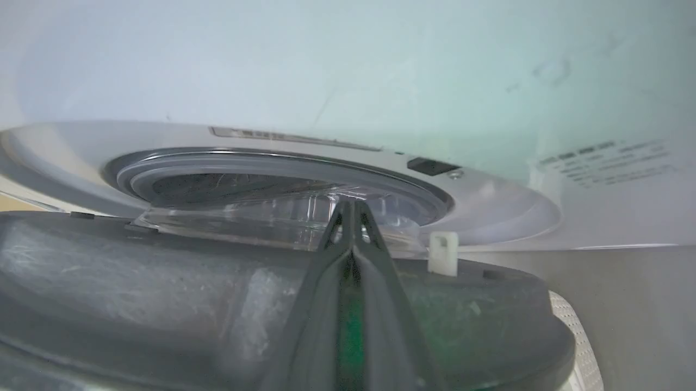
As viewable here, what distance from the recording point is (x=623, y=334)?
1.248 ft

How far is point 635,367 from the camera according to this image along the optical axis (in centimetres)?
36.0

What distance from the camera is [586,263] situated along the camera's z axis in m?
0.436

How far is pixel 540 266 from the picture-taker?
0.474 meters
